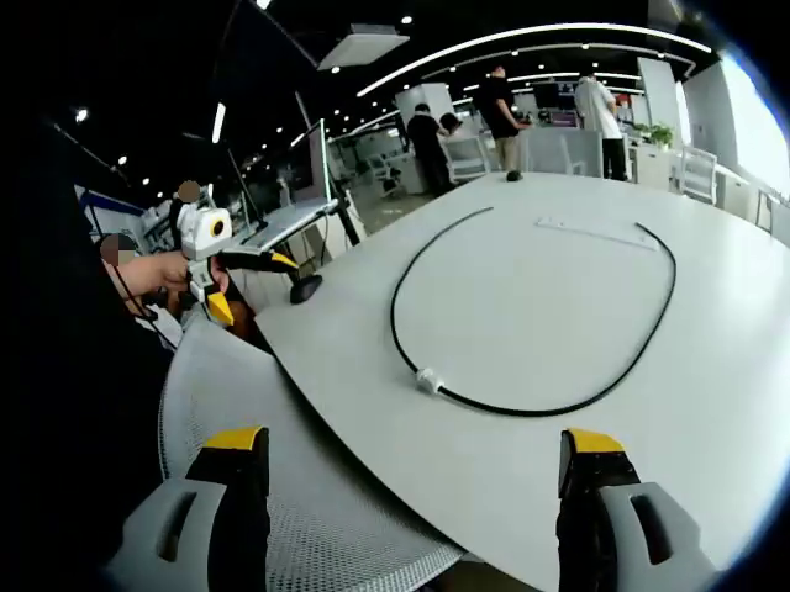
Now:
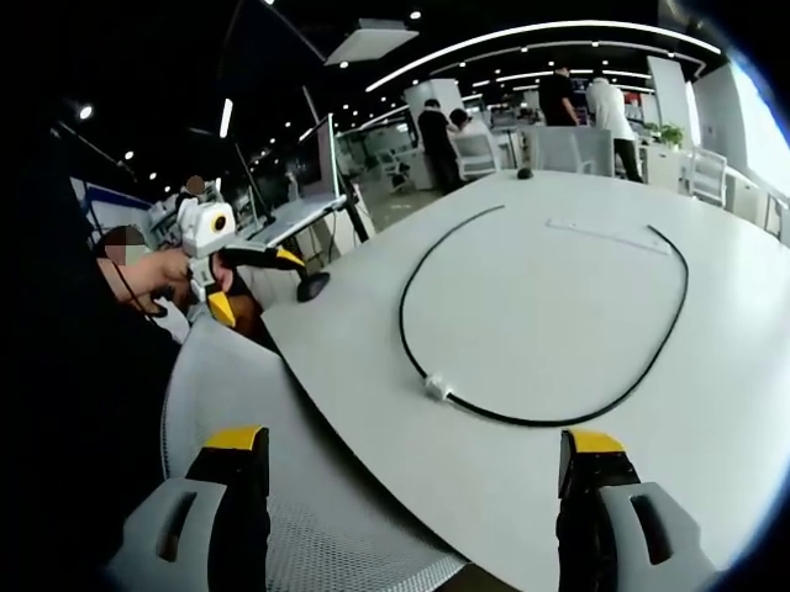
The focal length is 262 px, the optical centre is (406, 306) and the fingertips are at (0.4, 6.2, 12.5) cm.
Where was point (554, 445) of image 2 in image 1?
[553, 443]
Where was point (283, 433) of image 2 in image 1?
[280, 432]
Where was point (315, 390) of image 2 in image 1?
[310, 390]
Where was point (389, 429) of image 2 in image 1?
[382, 424]
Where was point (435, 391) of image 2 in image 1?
[426, 384]
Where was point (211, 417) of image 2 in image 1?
[208, 418]
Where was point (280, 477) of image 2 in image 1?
[278, 476]
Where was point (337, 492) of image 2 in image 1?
[333, 488]
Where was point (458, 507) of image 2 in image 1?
[453, 498]
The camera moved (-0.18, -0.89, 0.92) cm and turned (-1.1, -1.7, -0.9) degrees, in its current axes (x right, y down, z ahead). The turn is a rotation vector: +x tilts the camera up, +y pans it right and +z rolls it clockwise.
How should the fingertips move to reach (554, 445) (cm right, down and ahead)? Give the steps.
Match in image 1: (553, 443)
Lens distortion: too large to triangulate
Depth ≈ 18.6 cm
Right of the camera ≈ 13.6 cm
Down from the camera ≈ 12.7 cm
From the fingertips = (right, down, depth) − fingertips = (13.6, 12.7, 18.6) − (0.4, 6.2, 12.5) = (13.2, 6.5, 6.1) cm
If I closed now, would that point be between the fingertips? no
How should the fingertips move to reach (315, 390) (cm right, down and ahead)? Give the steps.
Match in image 1: (310, 390)
Lens distortion: too large to triangulate
Depth ≈ 33.5 cm
Right of the camera ≈ -12.6 cm
Down from the camera ≈ 11.7 cm
From the fingertips = (right, down, depth) − fingertips = (-12.6, 11.7, 33.5) − (0.4, 6.2, 12.5) = (-13.0, 5.5, 21.0) cm
If I closed now, would that point be between the fingertips? no
